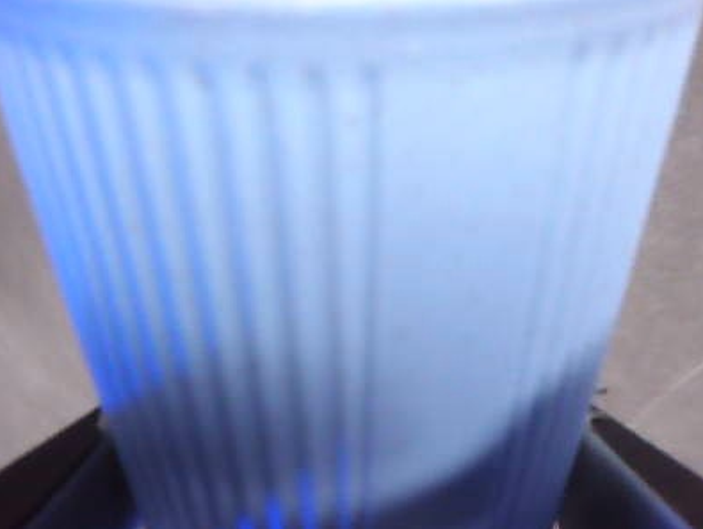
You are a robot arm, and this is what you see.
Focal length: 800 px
| farther from camera (the point at x=125, y=490 vs the point at x=641, y=91) | The point at x=125, y=490 |
| straight-line distance the point at x=517, y=309 to the point at x=73, y=116 | 4.1cm |
| the point at x=73, y=116 observed depth | 6.3cm |
| the point at x=536, y=380 z distance from camera | 7.9cm |
| the point at x=168, y=266 to the point at x=125, y=490 straight line | 5.5cm |
| true distance the point at x=641, y=91 to the point at x=536, y=380 | 2.9cm |
